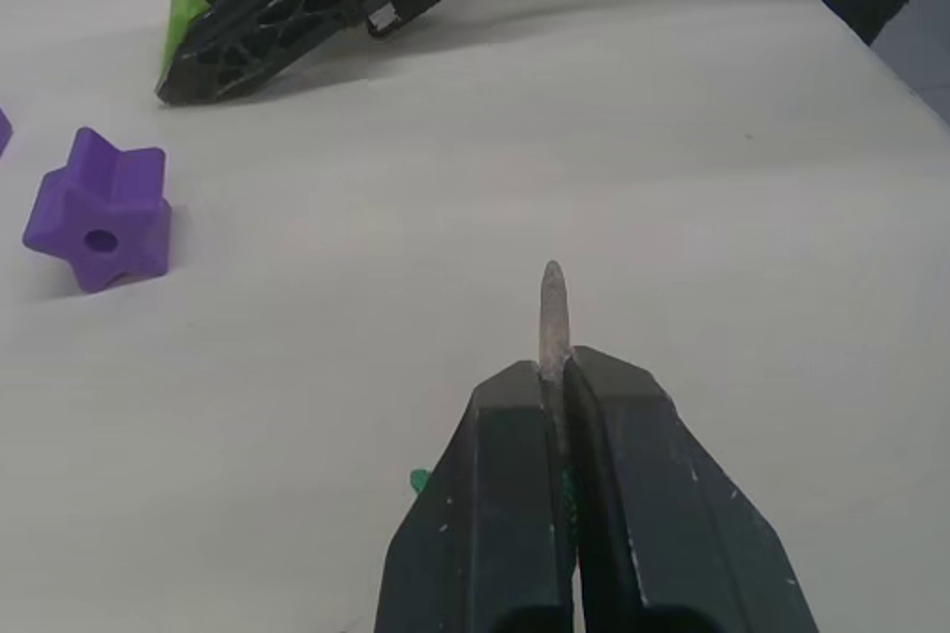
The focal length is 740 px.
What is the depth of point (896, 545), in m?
0.122
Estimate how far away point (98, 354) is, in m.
0.176
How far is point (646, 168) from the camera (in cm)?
20.2
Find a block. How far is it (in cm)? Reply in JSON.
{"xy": [102, 211], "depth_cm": 17.9}
